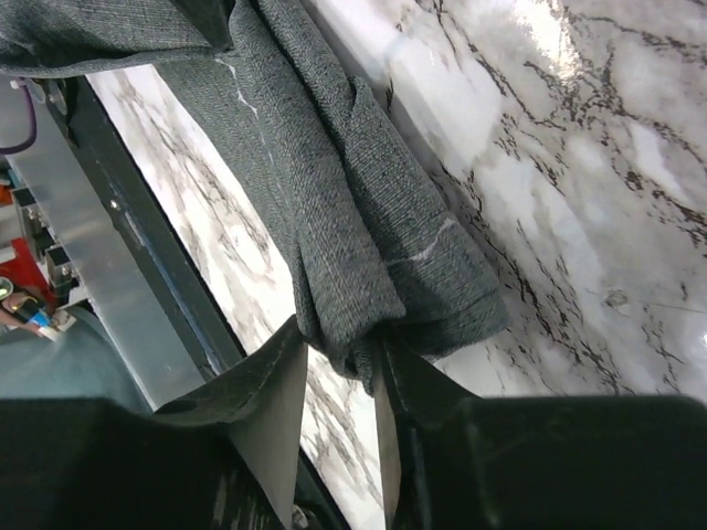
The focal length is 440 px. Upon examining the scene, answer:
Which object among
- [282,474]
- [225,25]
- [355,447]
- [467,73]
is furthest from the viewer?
[355,447]

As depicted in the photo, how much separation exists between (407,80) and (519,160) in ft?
0.143

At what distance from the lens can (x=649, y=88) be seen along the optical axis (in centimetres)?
9.3

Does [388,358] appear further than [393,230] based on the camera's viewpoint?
No

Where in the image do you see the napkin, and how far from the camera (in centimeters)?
(343, 199), 13.4 centimeters

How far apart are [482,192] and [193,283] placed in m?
0.290

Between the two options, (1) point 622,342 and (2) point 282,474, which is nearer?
(2) point 282,474

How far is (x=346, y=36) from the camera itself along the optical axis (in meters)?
0.143

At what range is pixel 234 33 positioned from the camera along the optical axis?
15.2cm

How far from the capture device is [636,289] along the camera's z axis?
0.369 ft

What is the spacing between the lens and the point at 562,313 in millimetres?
130

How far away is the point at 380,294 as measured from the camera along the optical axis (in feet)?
0.408

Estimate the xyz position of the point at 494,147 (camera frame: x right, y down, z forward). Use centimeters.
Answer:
(3.9, -3.4, 12.4)

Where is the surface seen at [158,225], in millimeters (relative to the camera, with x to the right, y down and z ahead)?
(-167, -35, 364)

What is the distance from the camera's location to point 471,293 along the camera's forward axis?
0.130m

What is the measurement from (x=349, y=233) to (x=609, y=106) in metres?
0.073

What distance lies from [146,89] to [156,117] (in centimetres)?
1.7

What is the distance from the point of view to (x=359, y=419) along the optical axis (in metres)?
0.252
